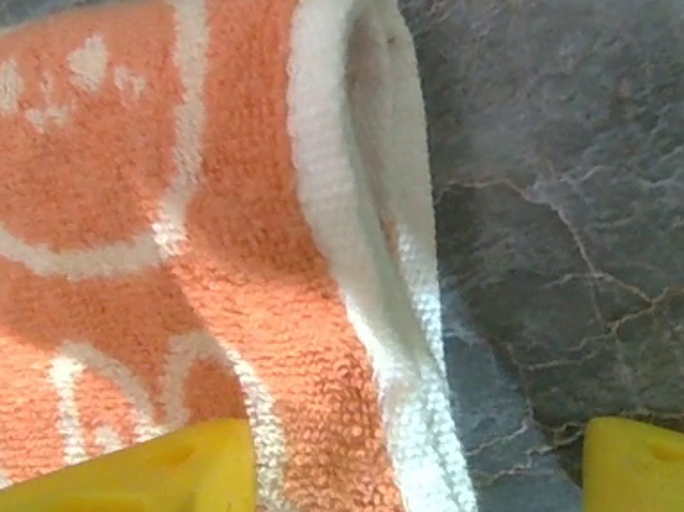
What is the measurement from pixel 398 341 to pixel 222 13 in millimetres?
45

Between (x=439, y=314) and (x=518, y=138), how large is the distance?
0.025 metres

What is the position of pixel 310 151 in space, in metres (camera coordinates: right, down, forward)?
(-0.003, -0.012, 0.081)

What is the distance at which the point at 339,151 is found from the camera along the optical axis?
79mm

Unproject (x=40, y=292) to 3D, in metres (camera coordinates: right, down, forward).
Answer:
(-0.043, 0.005, 0.107)

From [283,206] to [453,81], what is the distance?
1.13 inches

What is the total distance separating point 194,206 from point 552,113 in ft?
0.154

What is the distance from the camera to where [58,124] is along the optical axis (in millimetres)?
96

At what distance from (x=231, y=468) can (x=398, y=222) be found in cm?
3.5

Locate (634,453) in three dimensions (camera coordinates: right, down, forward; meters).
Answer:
(0.033, 0.022, 0.078)

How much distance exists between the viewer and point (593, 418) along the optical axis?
92 millimetres

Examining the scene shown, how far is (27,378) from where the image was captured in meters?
0.114

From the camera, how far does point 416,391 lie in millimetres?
85

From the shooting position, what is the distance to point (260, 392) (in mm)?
96

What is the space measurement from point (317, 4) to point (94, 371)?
0.208ft

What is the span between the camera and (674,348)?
0.086m

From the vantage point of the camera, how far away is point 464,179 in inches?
3.66

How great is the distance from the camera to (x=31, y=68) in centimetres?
9.7
